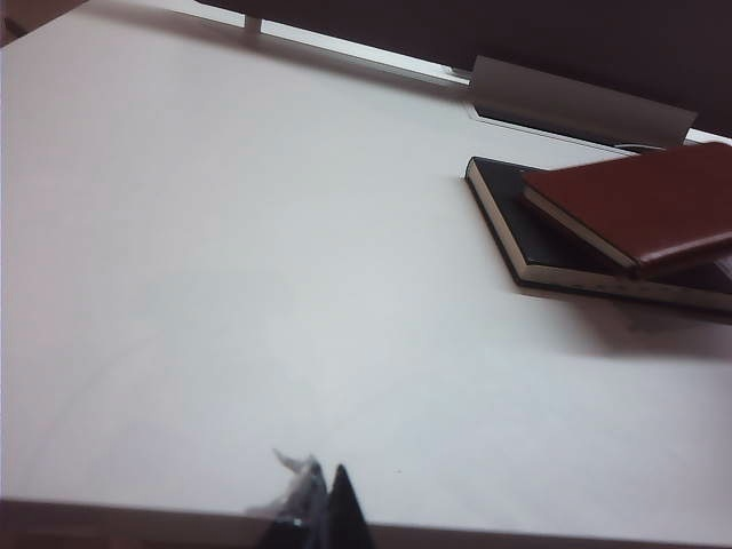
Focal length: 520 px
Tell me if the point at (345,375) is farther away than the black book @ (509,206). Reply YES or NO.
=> NO.
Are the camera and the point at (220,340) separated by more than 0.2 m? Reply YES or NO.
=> YES.
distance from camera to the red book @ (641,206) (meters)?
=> 0.400 m.
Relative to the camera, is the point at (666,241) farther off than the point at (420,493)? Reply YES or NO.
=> YES.
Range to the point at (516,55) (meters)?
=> 0.770 m.
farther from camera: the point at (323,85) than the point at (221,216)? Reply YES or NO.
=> YES.
